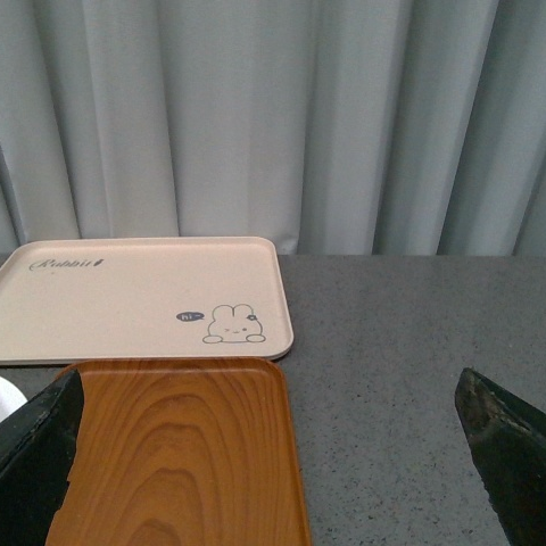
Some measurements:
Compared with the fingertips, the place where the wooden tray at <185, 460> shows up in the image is lower.
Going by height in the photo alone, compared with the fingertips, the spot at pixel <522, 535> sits lower.
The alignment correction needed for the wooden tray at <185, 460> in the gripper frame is 3.9 centimeters left and 23.8 centimeters down.
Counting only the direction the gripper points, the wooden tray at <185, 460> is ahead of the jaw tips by 16.4 centimeters.
